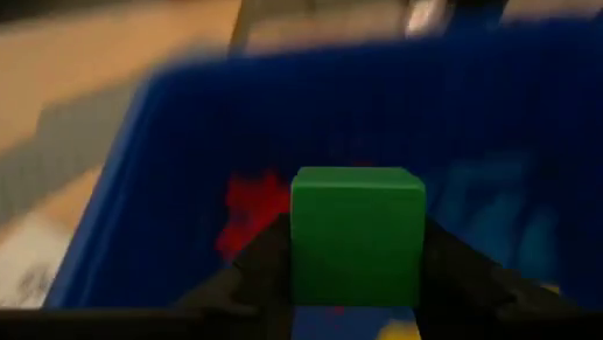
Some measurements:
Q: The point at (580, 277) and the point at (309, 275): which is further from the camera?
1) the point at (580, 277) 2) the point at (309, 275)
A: 1) the point at (580, 277)
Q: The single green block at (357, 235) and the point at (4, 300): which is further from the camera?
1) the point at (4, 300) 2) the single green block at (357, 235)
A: 1) the point at (4, 300)
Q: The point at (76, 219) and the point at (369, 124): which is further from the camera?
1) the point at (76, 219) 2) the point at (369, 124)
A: 1) the point at (76, 219)
